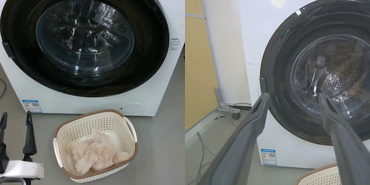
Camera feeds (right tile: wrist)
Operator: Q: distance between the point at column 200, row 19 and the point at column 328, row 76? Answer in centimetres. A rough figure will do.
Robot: Best guess: 95 centimeters.
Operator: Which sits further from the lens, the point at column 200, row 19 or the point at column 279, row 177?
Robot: That would be the point at column 200, row 19.
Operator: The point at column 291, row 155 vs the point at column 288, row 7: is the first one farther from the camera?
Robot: yep
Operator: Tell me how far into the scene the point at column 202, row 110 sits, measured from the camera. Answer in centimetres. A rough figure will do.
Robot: 101 centimeters or so.
